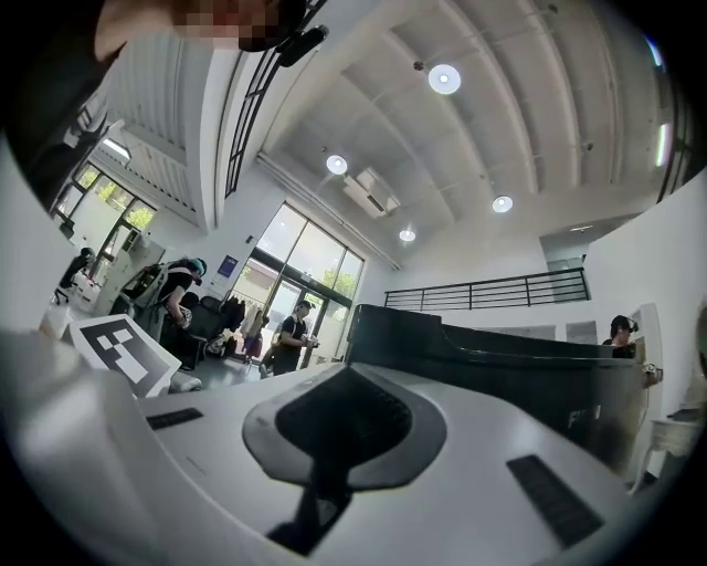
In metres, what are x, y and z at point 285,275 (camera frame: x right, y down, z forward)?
(-1.885, -0.175, 4.594)

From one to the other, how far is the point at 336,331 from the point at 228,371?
3.52 metres

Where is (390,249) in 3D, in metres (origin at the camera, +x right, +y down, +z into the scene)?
(1.649, -1.385, 6.911)

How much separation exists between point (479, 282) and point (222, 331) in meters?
6.66

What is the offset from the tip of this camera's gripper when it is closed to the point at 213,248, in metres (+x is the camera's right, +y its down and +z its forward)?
(-3.154, -0.829, 3.063)

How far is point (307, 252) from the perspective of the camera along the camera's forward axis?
16.898 feet

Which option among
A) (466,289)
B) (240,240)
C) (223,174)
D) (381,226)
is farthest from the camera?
(381,226)

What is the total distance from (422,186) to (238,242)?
18.072ft

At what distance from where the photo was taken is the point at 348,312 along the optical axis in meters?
5.92

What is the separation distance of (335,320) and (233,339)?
10.332 ft

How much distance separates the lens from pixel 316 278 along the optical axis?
526.9cm

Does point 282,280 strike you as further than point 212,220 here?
Yes

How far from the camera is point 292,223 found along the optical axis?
489.2 centimetres

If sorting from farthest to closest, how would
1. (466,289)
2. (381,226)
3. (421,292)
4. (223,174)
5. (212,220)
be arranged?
(381,226), (421,292), (466,289), (212,220), (223,174)

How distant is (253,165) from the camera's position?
150.38 inches

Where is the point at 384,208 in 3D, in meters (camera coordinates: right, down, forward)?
(0.927, -2.044, 4.379)

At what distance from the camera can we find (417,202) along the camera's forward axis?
5200mm

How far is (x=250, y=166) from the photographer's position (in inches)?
143.79

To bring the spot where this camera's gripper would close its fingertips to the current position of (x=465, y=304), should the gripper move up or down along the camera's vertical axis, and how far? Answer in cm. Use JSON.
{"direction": "down", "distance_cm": 59.9}

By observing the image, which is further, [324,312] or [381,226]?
[381,226]

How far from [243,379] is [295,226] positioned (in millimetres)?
4325

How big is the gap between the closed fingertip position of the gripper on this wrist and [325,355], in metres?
5.61

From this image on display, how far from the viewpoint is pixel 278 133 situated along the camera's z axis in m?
3.26

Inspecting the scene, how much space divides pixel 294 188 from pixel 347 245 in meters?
2.63

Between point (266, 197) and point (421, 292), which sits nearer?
point (266, 197)

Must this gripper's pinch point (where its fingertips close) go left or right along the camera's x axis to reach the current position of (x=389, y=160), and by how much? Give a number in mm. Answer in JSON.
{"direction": "right", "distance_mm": 1109}

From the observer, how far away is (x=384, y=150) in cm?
396.1
